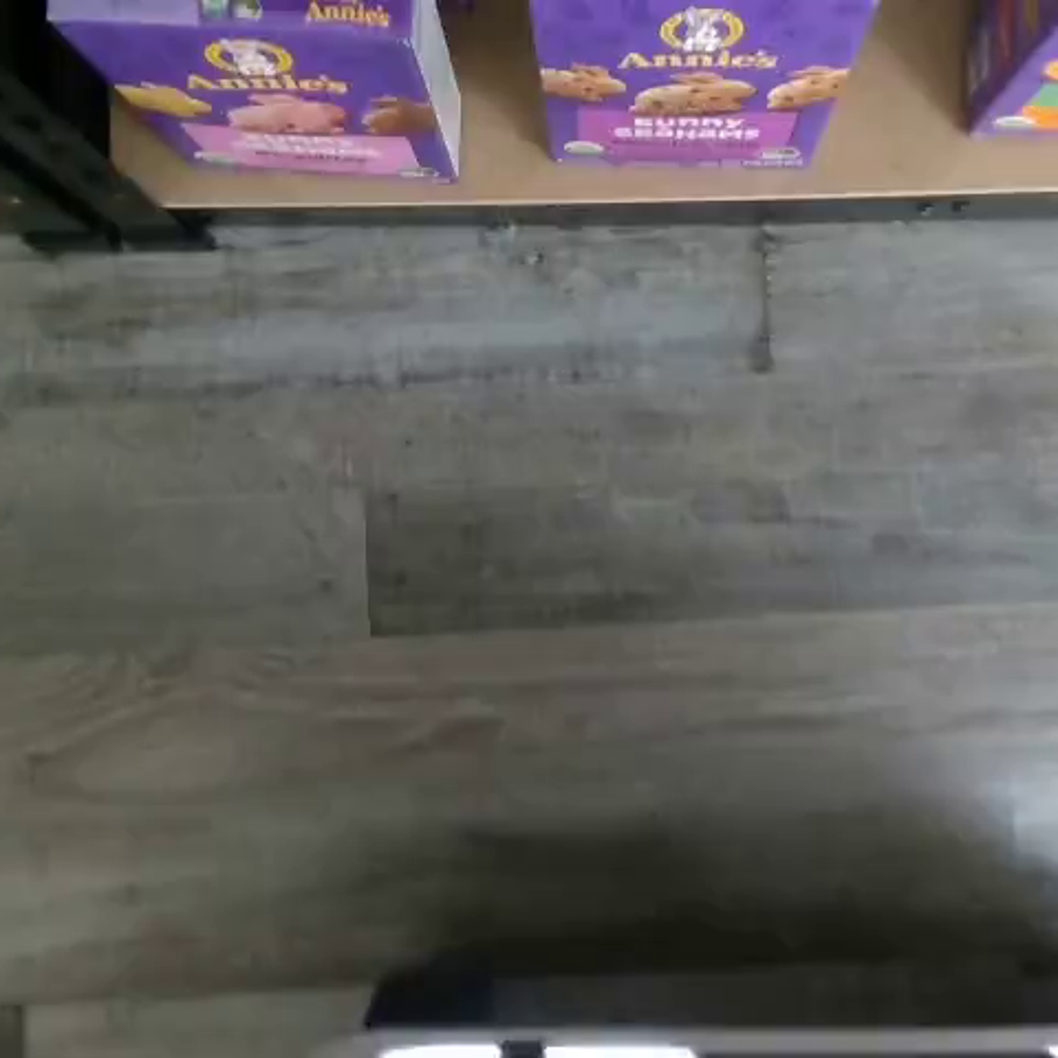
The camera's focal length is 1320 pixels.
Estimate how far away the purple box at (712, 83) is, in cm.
59.4
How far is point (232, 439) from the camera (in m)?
0.77
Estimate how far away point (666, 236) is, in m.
0.79
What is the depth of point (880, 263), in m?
0.79
